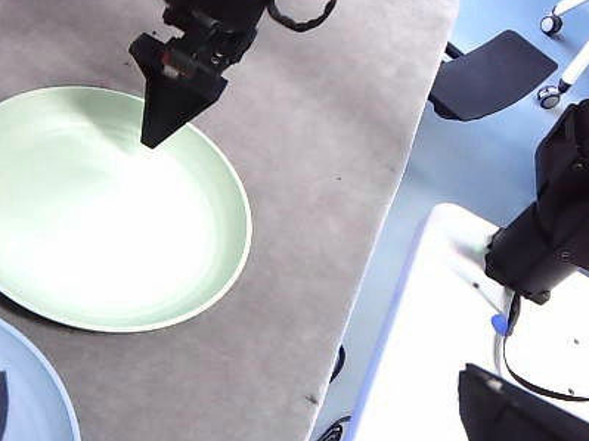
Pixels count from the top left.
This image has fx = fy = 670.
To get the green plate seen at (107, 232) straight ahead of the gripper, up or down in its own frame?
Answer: down
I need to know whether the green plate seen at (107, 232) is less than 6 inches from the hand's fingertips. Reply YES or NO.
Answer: NO
